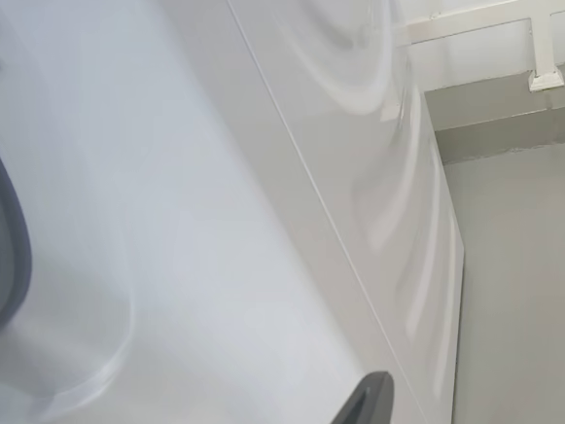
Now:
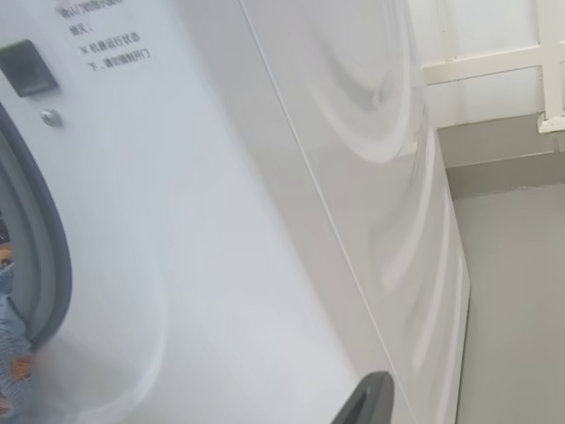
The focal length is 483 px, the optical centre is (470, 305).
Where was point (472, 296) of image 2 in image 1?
[466, 262]
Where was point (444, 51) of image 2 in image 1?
[428, 7]
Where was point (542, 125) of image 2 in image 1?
[533, 83]
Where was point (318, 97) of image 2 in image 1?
[286, 30]
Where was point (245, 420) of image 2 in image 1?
[230, 393]
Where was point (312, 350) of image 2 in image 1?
[295, 313]
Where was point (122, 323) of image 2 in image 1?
[89, 293]
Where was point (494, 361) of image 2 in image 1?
[492, 327]
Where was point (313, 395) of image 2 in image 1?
[300, 363]
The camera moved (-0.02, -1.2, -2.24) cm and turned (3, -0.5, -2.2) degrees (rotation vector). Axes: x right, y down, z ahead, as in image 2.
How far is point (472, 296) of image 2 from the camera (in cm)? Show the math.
Match in image 1: (466, 262)
Lens distortion: small
Corrected for the turn = (466, 262) rotated by (-3, 0.5, 2.2) degrees = (471, 287)
Shift in y = 287 - 296 = -9 px, too small to triangulate
Depth by eye ~ 72.8 cm
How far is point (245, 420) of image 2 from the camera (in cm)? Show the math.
Match in image 1: (230, 393)
Lens distortion: small
Corrected for the turn = (230, 393) rotated by (-3, 0.5, 2.2) degrees = (229, 410)
Shift in x = 229 - 245 = -16 px
Pixels from centre = 229 - 470 = -241 px
Depth = (focal length * move right - pixels from centre * move ahead) / shift = (483 * (-0.02) - (-241) * (-2.24)) / (-16) = (-9.66 - 539.84) / (-16) = -549.5 / (-16) = 34.3 cm
